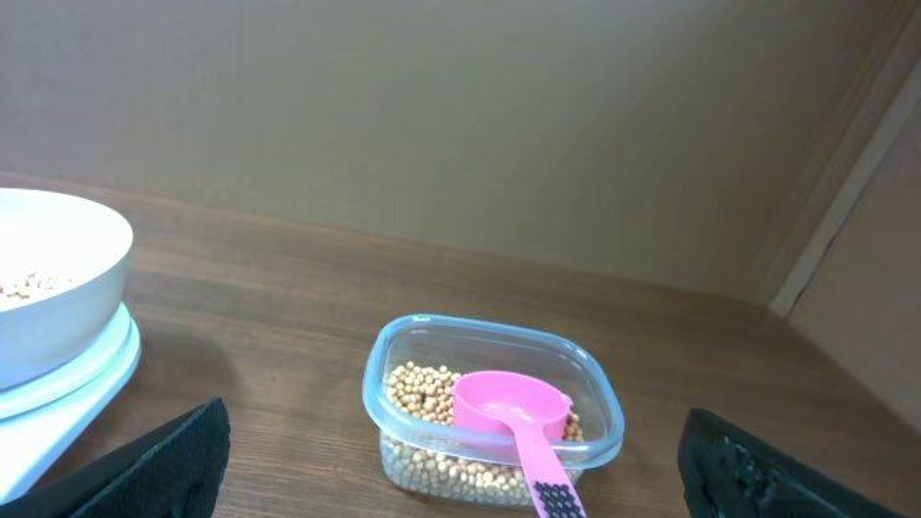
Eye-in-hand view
Ignoring sideways offset, the round white bowl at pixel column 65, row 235 is ahead of the fingertips along the tool axis by 235 mm.
Aligning the TCP with the round white bowl requires a shift to the left.
The pink plastic scoop is at a depth of 324 mm.
For alignment with the pink plastic scoop, the direction of travel is right.
